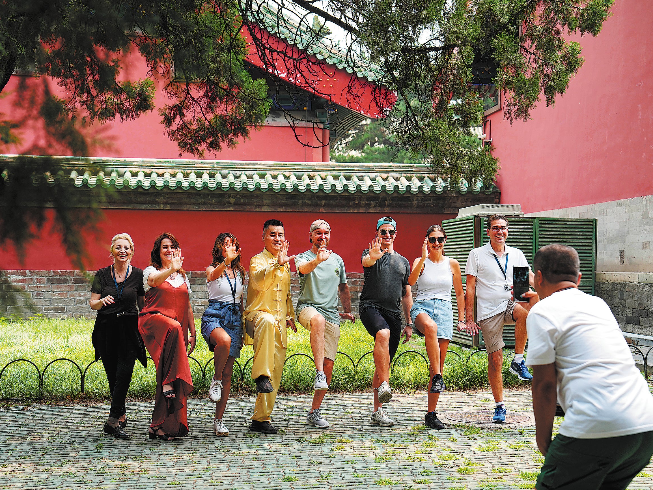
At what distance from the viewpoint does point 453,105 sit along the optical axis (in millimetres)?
6607

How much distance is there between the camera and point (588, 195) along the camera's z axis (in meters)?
11.2

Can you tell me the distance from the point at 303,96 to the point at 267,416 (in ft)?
29.3

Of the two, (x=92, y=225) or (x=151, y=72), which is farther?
(x=151, y=72)

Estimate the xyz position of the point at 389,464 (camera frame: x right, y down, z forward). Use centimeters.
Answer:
(49, 174, 471)

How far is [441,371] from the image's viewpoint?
20.5 feet

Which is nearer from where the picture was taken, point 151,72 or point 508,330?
point 151,72

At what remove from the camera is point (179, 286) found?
5734mm

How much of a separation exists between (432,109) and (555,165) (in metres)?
6.64

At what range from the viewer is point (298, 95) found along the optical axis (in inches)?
535

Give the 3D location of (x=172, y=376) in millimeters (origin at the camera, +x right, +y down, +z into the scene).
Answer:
(-1401, 1198, 5391)

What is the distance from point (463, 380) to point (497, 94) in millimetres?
8398

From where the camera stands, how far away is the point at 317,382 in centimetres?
571

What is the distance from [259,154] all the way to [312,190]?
8.25 feet

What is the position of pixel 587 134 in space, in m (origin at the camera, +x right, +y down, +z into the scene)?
(4.91, -2.08, 11.30)

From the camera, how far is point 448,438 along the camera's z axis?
18.1 ft

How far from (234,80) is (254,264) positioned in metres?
2.39

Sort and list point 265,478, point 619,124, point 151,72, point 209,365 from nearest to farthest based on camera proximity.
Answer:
point 265,478 → point 151,72 → point 209,365 → point 619,124

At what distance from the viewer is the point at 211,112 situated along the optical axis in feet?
24.7

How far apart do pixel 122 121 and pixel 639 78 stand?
8177mm

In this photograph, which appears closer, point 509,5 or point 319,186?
point 509,5

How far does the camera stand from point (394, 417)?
631cm

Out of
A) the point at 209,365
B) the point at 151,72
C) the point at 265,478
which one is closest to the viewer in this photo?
the point at 265,478
